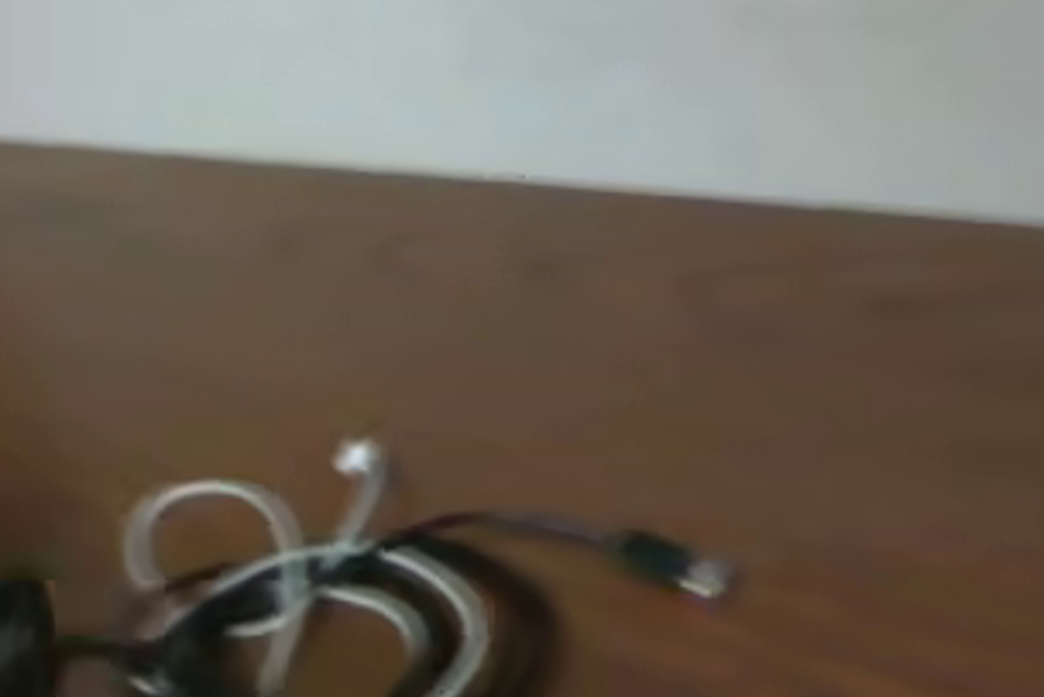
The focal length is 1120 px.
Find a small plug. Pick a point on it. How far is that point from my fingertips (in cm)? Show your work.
Where the fingertips would meet: pixel (591, 668), depth ~ 9.5 cm
Small plug: pixel (661, 561), depth ~ 40.5 cm
Ahead = object depth - fingertip depth = 40.5 - 9.5 = 31.0 cm
Right of the fingertips ~ 2.4 cm
Down from the fingertips ~ 7.5 cm
Straight-line distance = sqrt(ahead**2 + right**2 + down**2) = sqrt(31.0**2 + 2.4**2 + 7.5**2) = 32.0 cm
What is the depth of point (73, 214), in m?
0.79
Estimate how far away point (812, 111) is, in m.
0.63
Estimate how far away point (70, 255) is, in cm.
72.8
